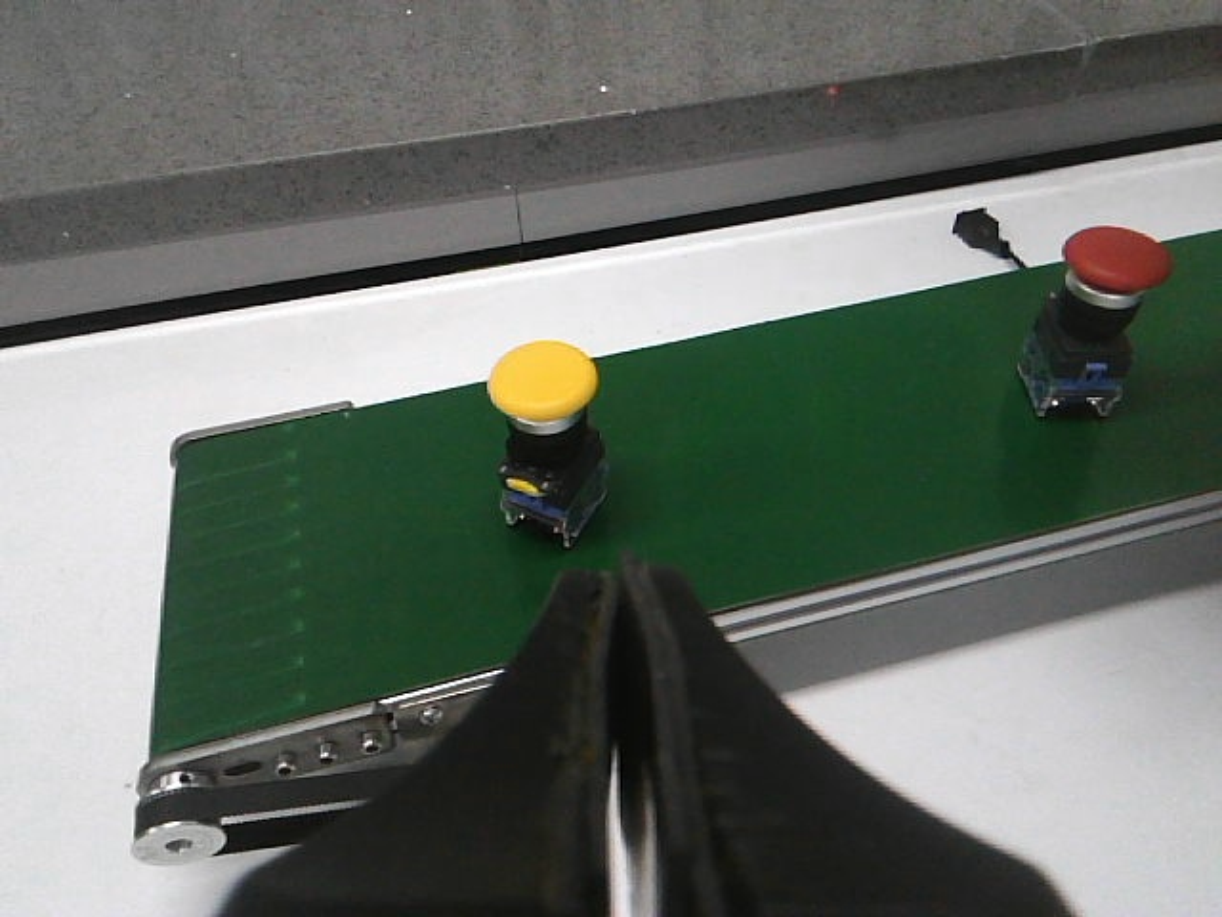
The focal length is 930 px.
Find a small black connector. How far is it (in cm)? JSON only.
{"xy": [978, 228], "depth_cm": 59.7}
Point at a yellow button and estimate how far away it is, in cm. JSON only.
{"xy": [545, 381], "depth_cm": 32.1}
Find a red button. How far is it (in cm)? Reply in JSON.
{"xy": [1114, 258], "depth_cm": 35.5}
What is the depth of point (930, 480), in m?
0.38
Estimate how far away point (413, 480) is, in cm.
39.4
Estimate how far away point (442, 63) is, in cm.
60.4
